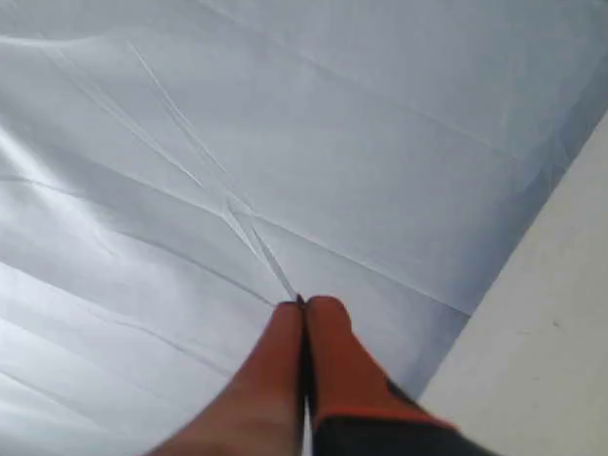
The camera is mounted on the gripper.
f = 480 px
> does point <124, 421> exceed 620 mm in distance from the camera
Yep
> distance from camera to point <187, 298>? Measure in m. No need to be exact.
0.83 m
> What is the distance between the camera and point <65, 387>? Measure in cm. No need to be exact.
93 cm
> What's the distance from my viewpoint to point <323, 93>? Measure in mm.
699 mm
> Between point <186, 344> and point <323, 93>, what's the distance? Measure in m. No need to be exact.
0.49 m
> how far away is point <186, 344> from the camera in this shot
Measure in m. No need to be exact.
0.86 m
